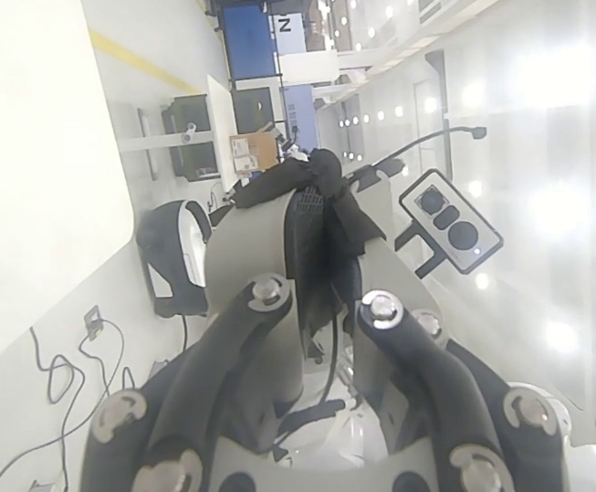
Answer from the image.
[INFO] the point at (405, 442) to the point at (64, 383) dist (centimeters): 177.5
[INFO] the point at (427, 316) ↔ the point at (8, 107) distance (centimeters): 47.5
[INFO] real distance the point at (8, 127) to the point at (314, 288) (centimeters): 42.6
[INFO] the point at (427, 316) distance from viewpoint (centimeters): 9.2
